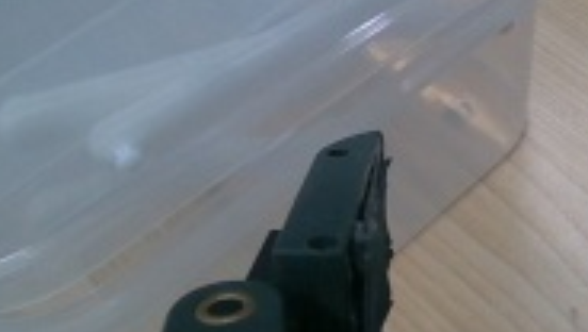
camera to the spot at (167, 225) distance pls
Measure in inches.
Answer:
6.4
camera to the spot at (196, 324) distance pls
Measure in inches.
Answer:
2.7
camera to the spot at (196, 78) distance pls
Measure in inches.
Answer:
6.0
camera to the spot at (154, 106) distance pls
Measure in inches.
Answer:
6.0
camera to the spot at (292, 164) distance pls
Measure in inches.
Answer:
6.8
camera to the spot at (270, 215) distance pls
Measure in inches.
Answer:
6.9
